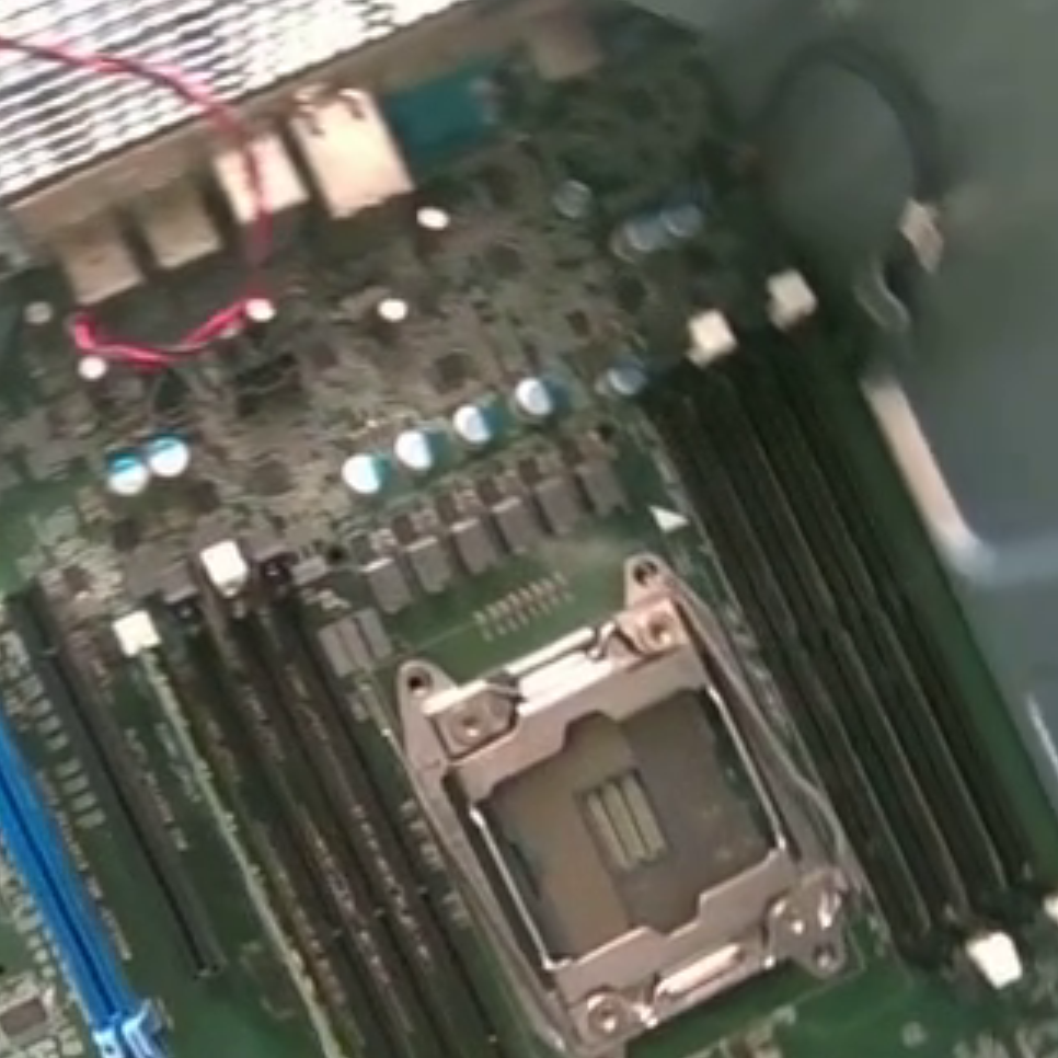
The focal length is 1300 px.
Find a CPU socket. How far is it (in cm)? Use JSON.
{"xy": [639, 836], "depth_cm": 28.4}
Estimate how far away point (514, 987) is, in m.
0.280
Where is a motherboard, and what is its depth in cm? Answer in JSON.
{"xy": [435, 698], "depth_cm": 28.1}
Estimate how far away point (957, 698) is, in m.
0.287
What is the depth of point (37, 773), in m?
0.275
